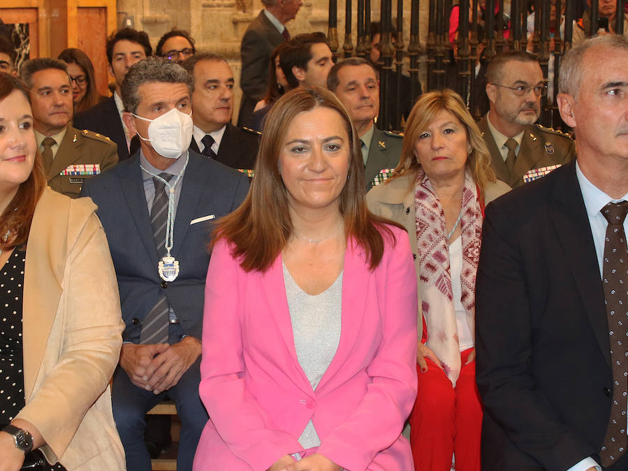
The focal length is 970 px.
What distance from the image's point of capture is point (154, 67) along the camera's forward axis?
12.5 feet

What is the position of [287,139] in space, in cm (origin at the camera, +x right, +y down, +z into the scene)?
(-8, -29, 292)

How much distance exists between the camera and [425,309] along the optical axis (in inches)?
136

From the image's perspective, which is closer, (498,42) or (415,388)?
(415,388)

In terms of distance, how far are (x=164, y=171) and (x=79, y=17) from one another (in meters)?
5.13

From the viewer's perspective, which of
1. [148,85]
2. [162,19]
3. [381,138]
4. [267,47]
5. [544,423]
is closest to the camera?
[544,423]

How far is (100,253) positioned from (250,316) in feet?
1.63

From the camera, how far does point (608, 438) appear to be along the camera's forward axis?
2623 mm

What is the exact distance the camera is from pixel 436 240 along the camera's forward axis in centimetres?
350

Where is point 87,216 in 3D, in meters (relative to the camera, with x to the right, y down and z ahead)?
(-0.68, -0.06, 2.89)

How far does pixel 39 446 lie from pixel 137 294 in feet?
3.02

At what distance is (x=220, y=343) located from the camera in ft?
9.20

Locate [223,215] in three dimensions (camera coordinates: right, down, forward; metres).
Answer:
(-0.33, -0.07, 3.55)

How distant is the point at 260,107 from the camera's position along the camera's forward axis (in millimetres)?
5679

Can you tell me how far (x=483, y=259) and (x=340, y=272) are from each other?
16.4 inches

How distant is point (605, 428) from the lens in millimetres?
2620

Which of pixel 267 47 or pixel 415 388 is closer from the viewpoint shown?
pixel 415 388

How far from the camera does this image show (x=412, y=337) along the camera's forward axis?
288 cm

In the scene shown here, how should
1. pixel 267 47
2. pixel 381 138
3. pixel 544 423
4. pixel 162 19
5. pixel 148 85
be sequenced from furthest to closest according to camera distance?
pixel 162 19 → pixel 267 47 → pixel 381 138 → pixel 148 85 → pixel 544 423

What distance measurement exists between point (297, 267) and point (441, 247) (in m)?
0.78

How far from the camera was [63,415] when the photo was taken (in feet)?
8.56

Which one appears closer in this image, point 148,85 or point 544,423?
point 544,423

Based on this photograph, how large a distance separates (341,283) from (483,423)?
58cm
